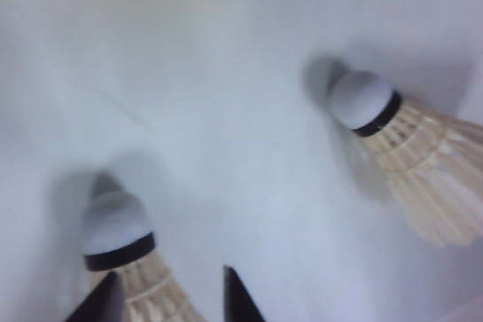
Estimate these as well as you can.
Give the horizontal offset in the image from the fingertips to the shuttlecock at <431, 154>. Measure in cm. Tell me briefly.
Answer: Should be 10.3 centimeters to the right.
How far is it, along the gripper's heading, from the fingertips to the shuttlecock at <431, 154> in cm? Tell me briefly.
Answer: Estimated 8.2 centimeters.
